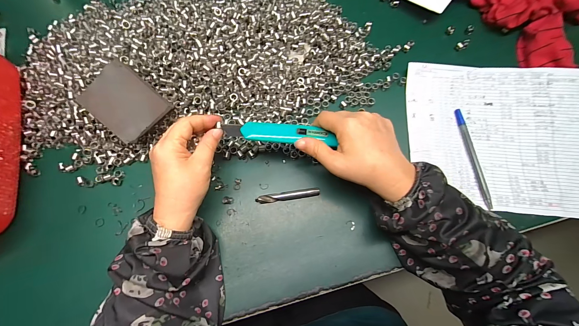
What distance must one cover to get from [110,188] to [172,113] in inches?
4.87

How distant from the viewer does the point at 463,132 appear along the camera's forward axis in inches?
13.96

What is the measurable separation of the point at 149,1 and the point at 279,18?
0.708ft

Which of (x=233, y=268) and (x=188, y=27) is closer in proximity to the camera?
(x=233, y=268)

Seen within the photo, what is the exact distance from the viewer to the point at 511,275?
0.784 feet

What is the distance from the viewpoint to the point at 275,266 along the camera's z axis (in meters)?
0.301

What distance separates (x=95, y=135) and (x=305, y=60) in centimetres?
30.4

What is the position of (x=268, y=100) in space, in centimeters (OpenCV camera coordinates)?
(-2.9, -8.9, 35.9)

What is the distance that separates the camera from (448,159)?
0.340 meters

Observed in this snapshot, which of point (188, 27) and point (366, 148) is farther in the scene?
point (188, 27)

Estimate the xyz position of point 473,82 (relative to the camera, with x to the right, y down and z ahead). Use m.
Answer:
(0.270, -0.118, 0.372)

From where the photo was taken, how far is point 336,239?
0.311 m

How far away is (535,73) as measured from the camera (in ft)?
1.200

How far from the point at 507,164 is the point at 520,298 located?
183mm

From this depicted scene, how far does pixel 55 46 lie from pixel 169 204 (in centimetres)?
32.7

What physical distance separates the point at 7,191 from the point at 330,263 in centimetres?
39.8

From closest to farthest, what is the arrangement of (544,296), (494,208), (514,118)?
(544,296) < (494,208) < (514,118)

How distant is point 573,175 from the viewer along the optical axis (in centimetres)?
33.0

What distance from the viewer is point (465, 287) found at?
253 millimetres

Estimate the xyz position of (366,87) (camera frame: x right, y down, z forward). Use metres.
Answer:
(0.112, -0.110, 0.370)

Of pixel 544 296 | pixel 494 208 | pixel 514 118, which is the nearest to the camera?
pixel 544 296

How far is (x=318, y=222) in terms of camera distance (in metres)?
0.317
